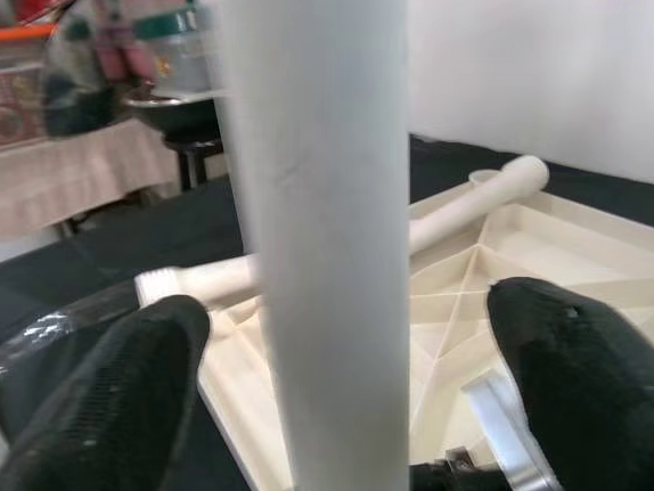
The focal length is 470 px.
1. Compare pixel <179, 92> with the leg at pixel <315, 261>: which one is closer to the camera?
the leg at pixel <315, 261>
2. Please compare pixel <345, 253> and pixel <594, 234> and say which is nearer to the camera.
pixel <345, 253>
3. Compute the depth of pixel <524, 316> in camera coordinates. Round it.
approx. 9 cm
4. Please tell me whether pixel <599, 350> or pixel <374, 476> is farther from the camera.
pixel <374, 476>
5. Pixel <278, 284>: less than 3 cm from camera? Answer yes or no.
no
